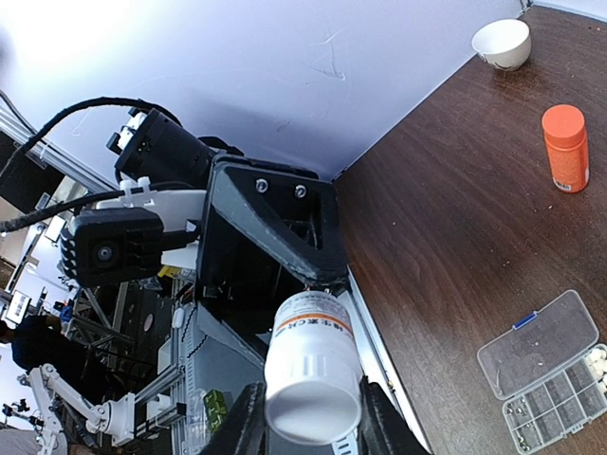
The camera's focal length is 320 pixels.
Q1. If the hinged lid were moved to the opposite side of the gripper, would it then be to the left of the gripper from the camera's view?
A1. yes

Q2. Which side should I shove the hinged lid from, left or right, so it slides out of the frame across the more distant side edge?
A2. right

